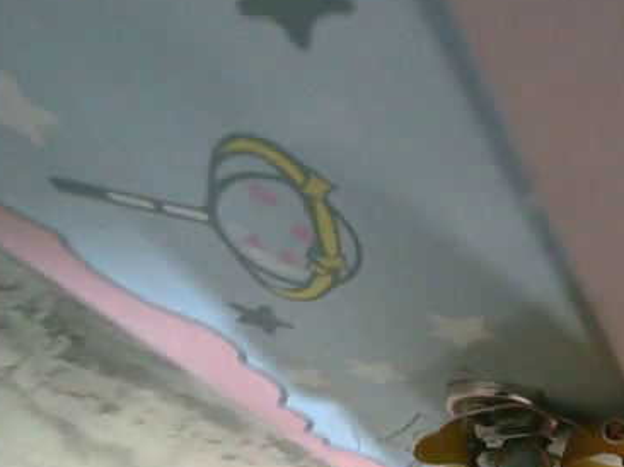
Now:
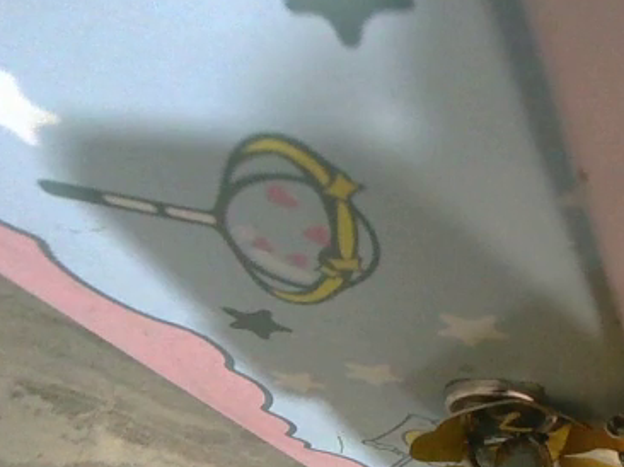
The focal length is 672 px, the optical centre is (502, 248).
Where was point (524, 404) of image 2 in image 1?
moved
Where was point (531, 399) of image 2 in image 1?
moved
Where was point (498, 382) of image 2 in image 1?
moved
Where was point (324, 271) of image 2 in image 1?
moved
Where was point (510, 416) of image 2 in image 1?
moved
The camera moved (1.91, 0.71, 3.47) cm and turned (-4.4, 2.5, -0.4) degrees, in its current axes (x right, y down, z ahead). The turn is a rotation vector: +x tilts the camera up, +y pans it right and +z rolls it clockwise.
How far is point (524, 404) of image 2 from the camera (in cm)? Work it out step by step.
In image 1: it moved, so can't triangulate
Depth ≈ 8.1 cm
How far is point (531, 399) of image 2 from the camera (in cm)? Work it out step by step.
In image 1: it moved, so can't triangulate
Depth ≈ 8.2 cm
